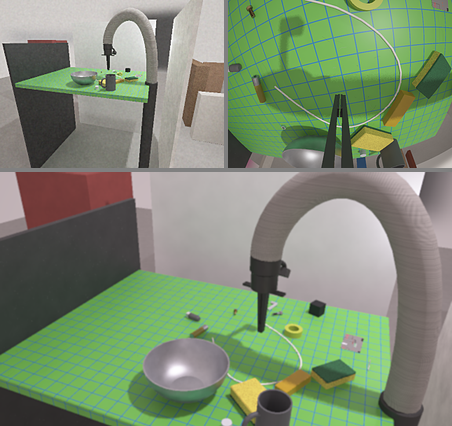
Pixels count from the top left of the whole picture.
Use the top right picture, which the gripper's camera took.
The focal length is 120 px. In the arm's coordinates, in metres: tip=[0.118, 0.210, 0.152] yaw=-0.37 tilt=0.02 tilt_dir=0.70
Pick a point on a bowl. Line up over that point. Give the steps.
Bowl: pixel (309, 156)
Where the gripper would land: (340, 77)
Gap right in the picture ≈ -0.098 m
Gap up in the picture ≈ -0.288 m
Picture right, in the arm's axes = (cos(yaw), sin(yaw)) = (cos(-0.37), sin(-0.37)) = (0.932, -0.362)
Picture up, in the arm's axes = (-sin(yaw), cos(yaw)) = (0.362, 0.932)
Move = gap right × picture right + gap up × picture up = -0.098 × (0.932, -0.362) + (-0.288) × (0.362, 0.932) = (-0.196, -0.233) m
New position = tip + move = (0.118, 0.210) + (-0.196, -0.233) = (-0.078, -0.023) m
Length of the move = √((-0.196)² + (-0.233)²) = 0.304 m
Already lined up (within 0.02 m)? 0.304 ≥ 0.02, so no
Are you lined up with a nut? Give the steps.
Nut: pixel (283, 127)
Where the gripper would land: (340, 77)
Gap right in the picture ≈ -0.154 m
Gap up in the picture ≈ -0.154 m
Picture right, in the arm's axes = (cos(yaw), sin(yaw)) = (cos(-0.37), sin(-0.37)) = (0.932, -0.362)
Picture up, in the arm's axes = (-sin(yaw), cos(yaw)) = (0.362, 0.932)
Move = gap right × picture right + gap up × picture up = -0.154 × (0.932, -0.362) + (-0.154) × (0.362, 0.932) = (-0.199, -0.088) m
New position = tip + move = (0.118, 0.210) + (-0.199, -0.088) = (-0.081, 0.122) m
Length of the move = √((-0.199)² + (-0.088)²) = 0.218 m
Lined up (within 0.02 m)? 0.218 ≥ 0.02, so no
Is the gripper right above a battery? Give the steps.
Battery: pixel (258, 88)
Where the gripper would land: (340, 77)
Gap right in the picture ≈ -0.178 m
Gap up in the picture ≈ -0.024 m
Picture right, in the arm's axes = (cos(yaw), sin(yaw)) = (cos(-0.37), sin(-0.37)) = (0.932, -0.362)
Picture up, in the arm's axes = (-sin(yaw), cos(yaw)) = (0.362, 0.932)
Move = gap right × picture right + gap up × picture up = -0.178 × (0.932, -0.362) + (-0.024) × (0.362, 0.932) = (-0.175, 0.042) m
New position = tip + move = (0.118, 0.210) + (-0.175, 0.042) = (-0.057, 0.252) m
Length of the move = √((-0.175)² + 0.042²) = 0.180 m
Lined up (within 0.02 m)? 0.180 ≥ 0.02, so no
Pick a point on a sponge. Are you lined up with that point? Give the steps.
Sponge: pixel (371, 138)
Where the gripper would land: (340, 77)
Gap right in the picture ≈ 0.082 m
Gap up in the picture ≈ -0.155 m
Picture right, in the arm's axes = (cos(yaw), sin(yaw)) = (cos(-0.37), sin(-0.37)) = (0.932, -0.362)
Picture up, in the arm's axes = (-sin(yaw), cos(yaw)) = (0.362, 0.932)
Move = gap right × picture right + gap up × picture up = 0.082 × (0.932, -0.362) + (-0.155) × (0.362, 0.932) = (0.020, -0.174) m
New position = tip + move = (0.118, 0.210) + (0.020, -0.174) = (0.138, 0.036) m
Length of the move = √(0.020² + (-0.174)²) = 0.175 m
Lined up (within 0.02 m)? 0.175 ≥ 0.02, so no
